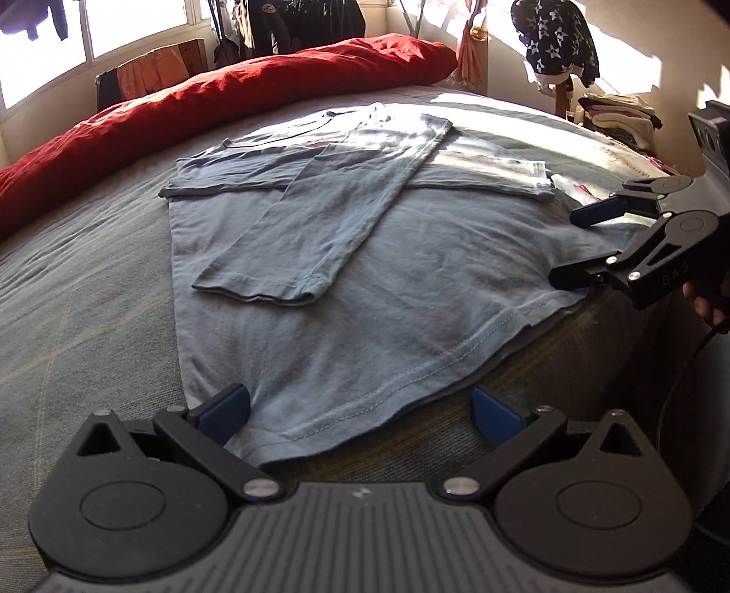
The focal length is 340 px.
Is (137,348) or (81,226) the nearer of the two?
(137,348)

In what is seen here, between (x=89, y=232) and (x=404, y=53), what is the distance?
97.8 centimetres

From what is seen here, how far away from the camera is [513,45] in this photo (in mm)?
1320

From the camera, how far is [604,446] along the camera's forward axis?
65mm

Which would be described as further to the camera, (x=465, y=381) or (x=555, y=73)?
(x=555, y=73)

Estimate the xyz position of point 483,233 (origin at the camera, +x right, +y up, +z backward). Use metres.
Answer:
(0.084, 0.052, -0.221)

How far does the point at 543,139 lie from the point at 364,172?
329 mm

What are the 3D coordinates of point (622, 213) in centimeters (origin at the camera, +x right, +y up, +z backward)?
(22.4, 8.2, -22.0)

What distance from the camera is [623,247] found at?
21.4cm

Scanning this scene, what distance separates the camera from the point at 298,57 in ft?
2.319

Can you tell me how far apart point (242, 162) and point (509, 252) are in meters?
0.343

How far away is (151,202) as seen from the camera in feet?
1.167

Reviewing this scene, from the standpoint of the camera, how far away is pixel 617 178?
0.322 metres

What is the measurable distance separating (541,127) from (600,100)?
2.600 ft

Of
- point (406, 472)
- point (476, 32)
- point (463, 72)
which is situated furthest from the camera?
point (463, 72)

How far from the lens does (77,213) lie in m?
0.417

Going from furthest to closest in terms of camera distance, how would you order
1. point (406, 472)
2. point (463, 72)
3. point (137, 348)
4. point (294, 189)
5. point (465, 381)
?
point (463, 72)
point (294, 189)
point (137, 348)
point (465, 381)
point (406, 472)

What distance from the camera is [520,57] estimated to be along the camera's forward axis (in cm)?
133.5

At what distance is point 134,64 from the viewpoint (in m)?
1.096

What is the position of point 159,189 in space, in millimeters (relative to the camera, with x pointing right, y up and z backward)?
(-284, 167, -396)

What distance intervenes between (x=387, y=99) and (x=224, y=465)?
0.813m

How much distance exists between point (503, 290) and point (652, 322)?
127 millimetres

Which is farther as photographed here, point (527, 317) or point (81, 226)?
point (81, 226)
